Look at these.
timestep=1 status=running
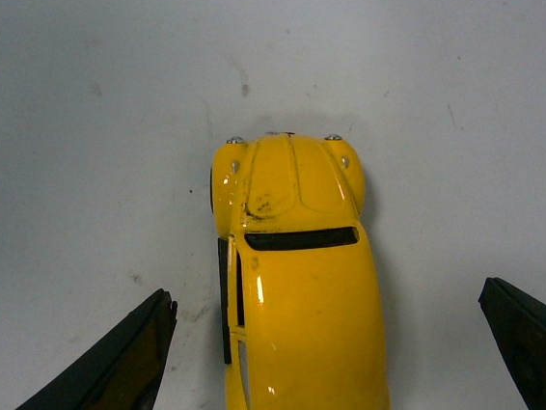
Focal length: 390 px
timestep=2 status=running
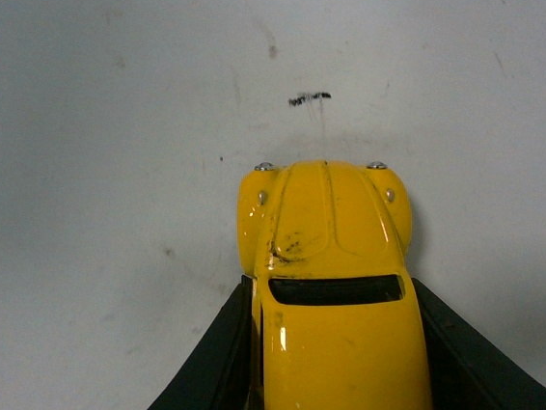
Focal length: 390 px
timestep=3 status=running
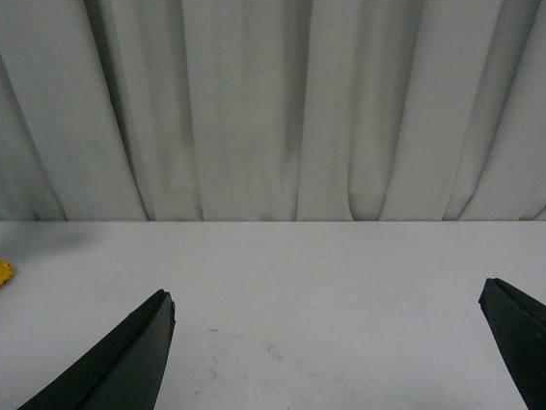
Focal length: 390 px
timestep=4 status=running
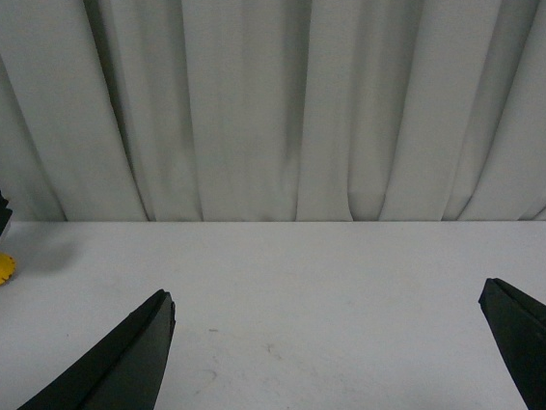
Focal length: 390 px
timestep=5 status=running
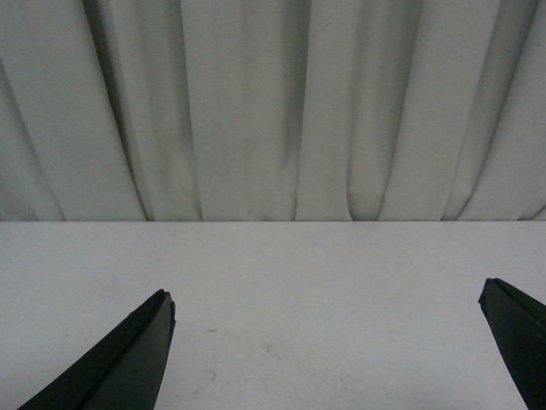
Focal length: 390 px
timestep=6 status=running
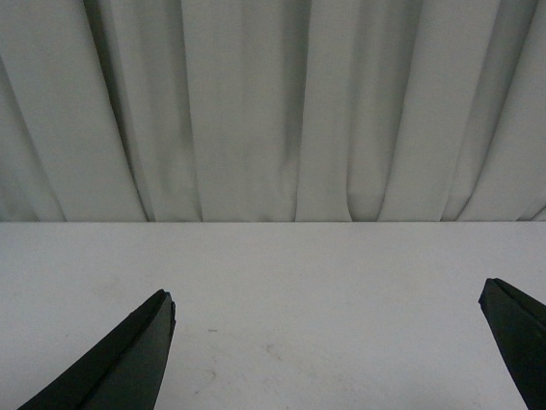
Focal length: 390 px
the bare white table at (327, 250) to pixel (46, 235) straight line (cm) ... 42.6
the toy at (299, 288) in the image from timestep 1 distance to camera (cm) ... 9.5
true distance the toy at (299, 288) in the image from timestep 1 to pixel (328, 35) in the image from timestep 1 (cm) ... 11.8
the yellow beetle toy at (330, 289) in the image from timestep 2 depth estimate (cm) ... 8.6
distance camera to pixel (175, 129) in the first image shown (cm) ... 14.4
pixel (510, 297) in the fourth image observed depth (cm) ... 8.5
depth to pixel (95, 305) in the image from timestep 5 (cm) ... 46.4
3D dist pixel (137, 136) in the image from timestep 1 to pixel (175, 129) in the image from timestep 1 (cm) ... 1.4
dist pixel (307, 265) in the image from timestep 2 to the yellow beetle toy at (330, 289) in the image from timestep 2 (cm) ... 0.8
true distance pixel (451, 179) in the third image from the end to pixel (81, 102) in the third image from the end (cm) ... 50.3
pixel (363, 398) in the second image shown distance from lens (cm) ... 7.4
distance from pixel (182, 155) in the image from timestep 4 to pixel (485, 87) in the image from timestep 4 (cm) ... 40.4
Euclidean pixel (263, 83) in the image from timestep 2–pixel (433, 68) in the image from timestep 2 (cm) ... 6.4
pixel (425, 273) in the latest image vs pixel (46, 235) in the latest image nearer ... pixel (425, 273) in the latest image
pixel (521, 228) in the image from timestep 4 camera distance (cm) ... 58.4
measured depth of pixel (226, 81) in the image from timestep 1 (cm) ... 15.2
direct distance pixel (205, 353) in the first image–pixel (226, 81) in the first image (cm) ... 10.1
